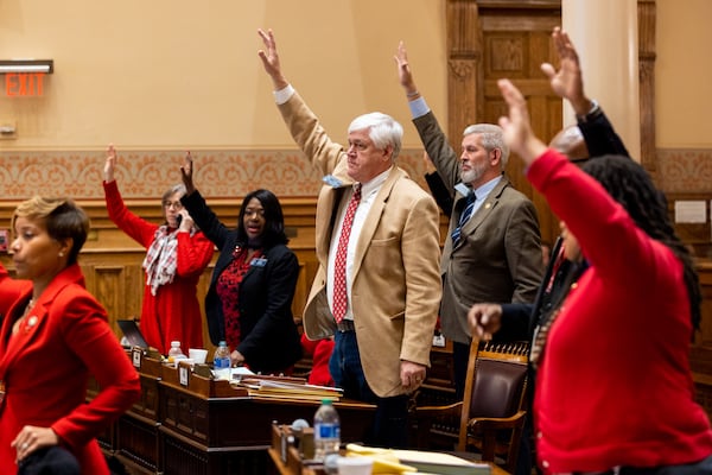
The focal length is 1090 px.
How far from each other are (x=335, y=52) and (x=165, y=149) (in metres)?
1.31

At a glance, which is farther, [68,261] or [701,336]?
[701,336]

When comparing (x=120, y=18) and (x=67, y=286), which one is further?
(x=120, y=18)

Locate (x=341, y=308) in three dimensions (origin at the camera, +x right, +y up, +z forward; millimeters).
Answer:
(-57, -269, 4141)

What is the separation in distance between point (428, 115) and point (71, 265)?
2.39 metres

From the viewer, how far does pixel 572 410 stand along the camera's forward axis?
220 centimetres

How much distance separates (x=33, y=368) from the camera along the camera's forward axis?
9.06 feet

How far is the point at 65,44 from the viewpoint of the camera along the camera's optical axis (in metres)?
7.05

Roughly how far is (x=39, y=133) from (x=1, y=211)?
56 centimetres

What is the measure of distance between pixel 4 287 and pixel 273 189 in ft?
13.4

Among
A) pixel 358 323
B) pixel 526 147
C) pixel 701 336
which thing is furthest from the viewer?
pixel 701 336

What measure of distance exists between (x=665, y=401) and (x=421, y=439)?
1939mm

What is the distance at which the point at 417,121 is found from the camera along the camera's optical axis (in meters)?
4.95

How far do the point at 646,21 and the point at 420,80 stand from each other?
1.68 meters

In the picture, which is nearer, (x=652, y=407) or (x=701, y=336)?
(x=652, y=407)

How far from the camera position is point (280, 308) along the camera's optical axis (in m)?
5.31

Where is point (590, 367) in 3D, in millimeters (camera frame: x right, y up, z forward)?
(470, -260, 2178)

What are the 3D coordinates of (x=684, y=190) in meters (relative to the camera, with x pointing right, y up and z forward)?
(2.33, 0.33, 7.70)

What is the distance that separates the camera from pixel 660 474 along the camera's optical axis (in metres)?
2.16

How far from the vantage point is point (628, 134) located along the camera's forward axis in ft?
14.9

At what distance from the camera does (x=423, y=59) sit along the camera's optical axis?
745 cm

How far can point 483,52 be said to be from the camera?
759 cm

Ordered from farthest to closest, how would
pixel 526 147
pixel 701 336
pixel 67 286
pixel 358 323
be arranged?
pixel 701 336 → pixel 358 323 → pixel 67 286 → pixel 526 147
